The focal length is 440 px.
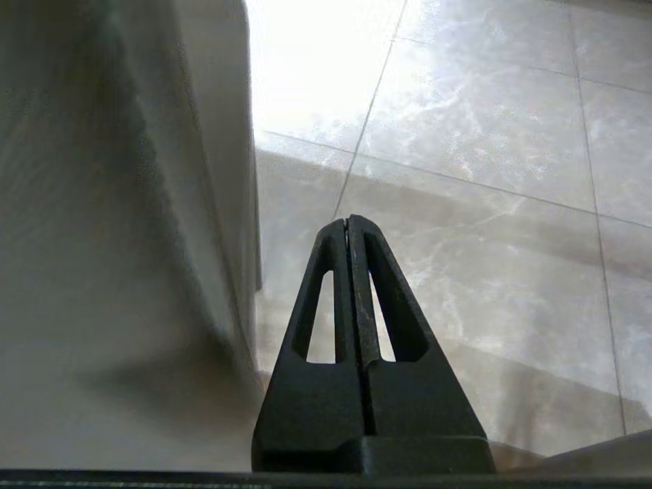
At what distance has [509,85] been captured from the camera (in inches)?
52.87

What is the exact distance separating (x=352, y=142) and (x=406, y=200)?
0.723 feet

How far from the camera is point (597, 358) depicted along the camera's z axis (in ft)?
2.74

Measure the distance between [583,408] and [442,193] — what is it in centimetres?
52.7

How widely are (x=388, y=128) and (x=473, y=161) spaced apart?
235 mm

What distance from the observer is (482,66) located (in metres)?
1.40

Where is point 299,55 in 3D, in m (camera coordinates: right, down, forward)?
(-0.080, -0.582, 1.338)

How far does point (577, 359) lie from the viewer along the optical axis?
832 millimetres

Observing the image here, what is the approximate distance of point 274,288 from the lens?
0.85 metres

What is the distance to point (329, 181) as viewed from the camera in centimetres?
103.9

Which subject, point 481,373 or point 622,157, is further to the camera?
point 622,157

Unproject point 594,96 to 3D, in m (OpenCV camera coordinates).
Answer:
(0.820, -0.451, 1.343)

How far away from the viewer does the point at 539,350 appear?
0.83m

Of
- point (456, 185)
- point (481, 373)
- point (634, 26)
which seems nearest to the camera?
point (481, 373)

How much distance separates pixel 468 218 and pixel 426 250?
0.15 meters

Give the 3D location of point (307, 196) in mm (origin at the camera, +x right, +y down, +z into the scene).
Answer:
(-43, -110, 1006)

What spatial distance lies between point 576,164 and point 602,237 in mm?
240

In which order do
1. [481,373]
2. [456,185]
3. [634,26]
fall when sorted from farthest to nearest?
[634,26], [456,185], [481,373]

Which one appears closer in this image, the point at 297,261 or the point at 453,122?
the point at 297,261

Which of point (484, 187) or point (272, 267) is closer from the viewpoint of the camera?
point (272, 267)

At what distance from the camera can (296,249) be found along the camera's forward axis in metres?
0.91

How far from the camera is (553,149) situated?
1.19 meters

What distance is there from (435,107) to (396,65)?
0.712ft
